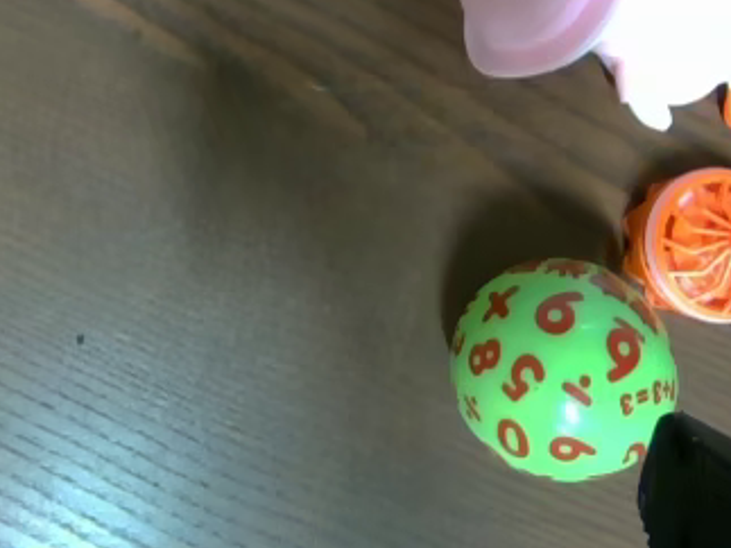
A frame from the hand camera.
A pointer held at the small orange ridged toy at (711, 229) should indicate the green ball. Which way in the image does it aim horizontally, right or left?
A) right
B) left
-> B
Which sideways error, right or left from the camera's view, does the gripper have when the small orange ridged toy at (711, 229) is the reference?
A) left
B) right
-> A
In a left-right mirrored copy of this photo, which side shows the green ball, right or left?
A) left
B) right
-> A
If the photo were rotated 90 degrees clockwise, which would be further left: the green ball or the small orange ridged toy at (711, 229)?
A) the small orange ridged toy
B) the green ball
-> B
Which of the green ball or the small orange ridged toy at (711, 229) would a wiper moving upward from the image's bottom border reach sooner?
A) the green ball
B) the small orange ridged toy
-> A
